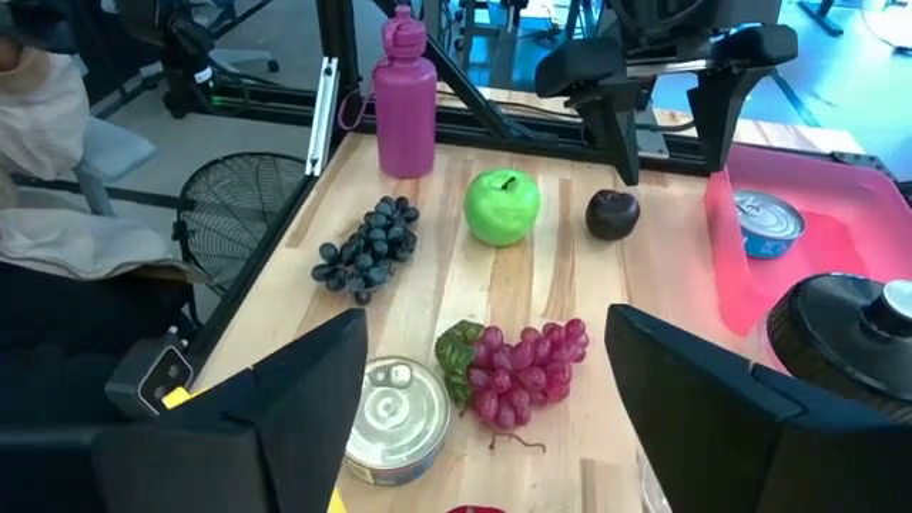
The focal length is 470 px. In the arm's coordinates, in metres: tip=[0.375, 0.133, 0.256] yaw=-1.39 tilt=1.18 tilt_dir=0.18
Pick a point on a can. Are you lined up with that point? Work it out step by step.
Can: pixel (401, 425)
Going straight down, the gripper lands: below the picture
Gap right in the picture ≈ -0.049 m
Gap up in the picture ≈ 0.088 m
Picture right, in the arm's axes = (cos(yaw), sin(yaw)) = (cos(-1.39), sin(-1.39)) = (0.180, -0.984)
Picture up, in the arm's axes = (-sin(yaw), cos(yaw)) = (0.984, 0.180)
Move = gap right × picture right + gap up × picture up = -0.049 × (0.180, -0.984) + 0.088 × (0.984, 0.180) = (0.078, 0.064) m
New position = tip + move = (0.375, 0.133) + (0.078, 0.064) = (0.453, 0.197) m
Length of the move = √(0.078² + 0.064²) = 0.101 m
Lined up (within 0.02 m)? 0.101 ≥ 0.02, so no
